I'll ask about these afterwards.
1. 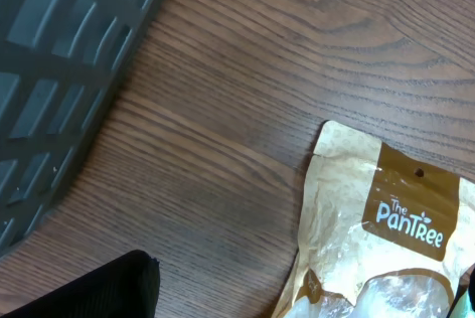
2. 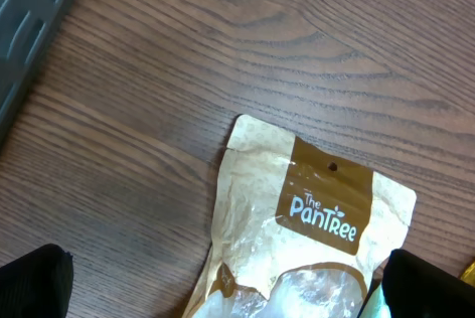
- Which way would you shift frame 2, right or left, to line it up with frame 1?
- Right
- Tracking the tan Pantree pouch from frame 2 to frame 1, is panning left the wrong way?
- Yes
